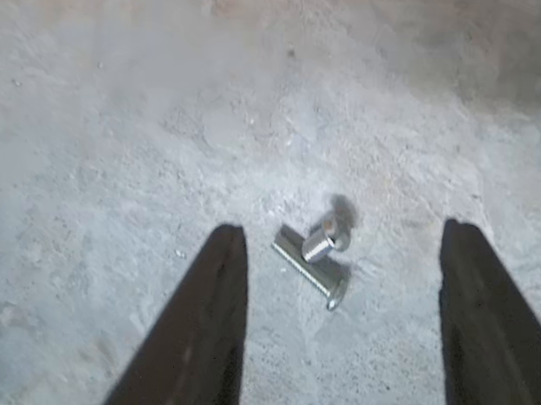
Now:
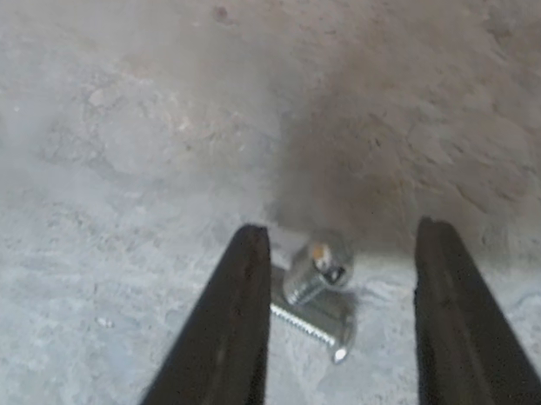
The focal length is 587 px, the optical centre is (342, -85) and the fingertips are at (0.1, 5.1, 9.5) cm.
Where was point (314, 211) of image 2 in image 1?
[330, 198]
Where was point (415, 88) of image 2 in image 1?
[406, 125]
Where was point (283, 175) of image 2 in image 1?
[313, 169]
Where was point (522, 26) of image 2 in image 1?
[480, 95]
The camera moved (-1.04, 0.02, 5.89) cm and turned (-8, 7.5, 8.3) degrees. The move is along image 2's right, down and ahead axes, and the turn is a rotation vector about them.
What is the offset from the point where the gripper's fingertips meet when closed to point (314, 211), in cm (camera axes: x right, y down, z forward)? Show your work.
Same point in image 1: (330, 198)
Lens distortion: small
Without the rotation = (330, 198) rotated by (8, -7.5, -8.3) degrees = (289, 109)
Disparity in y = 109 - 211 = -102 px
Pixels from centre = 109 - (-85) = 194 px
Depth = (focal length * move down - pixels from centre * move ahead) / disparity = (587 * 0.02 - 194 * 5.89) / (-102) = (11.74 - 1142.66) / (-102) = -1130.92 / (-102) = 11.1 cm
Right of the camera ≈ -0.5 cm
Down from the camera ≈ 5.2 cm
Offset = (right, down, depth) - fingertips = (-0.5, 5.2, 11.1) - (0.1, 5.1, 9.5) = (-0.6, 0.1, 1.6) cm
Would the fingertips close on that exact spot? maybe
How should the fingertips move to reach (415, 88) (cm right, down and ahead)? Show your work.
Same point in image 1: (406, 125)
Lens distortion: small
Without the rotation = (406, 125) rotated by (8, -7.5, -8.3) degrees = (351, 30)
Disparity in x = 351 - 415 = -64 px
Pixels from centre = 351 - 342 = 9 px
Depth = (focal length * move right - pixels from centre * move ahead) / disparity = (587 * (-1.04) - 9 * 5.89) / (-64) = (-610.48 - 53.01) / (-64) = -663.49 / (-64) = 10.4 cm
Right of the camera ≈ 1.3 cm
Down from the camera ≈ 2.9 cm
Offset = (right, down, depth) - fingertips = (1.3, 2.9, 10.4) - (0.1, 5.1, 9.5) = (1.2, -2.2, 0.9) cm
Would the fingertips close on that exact spot? no
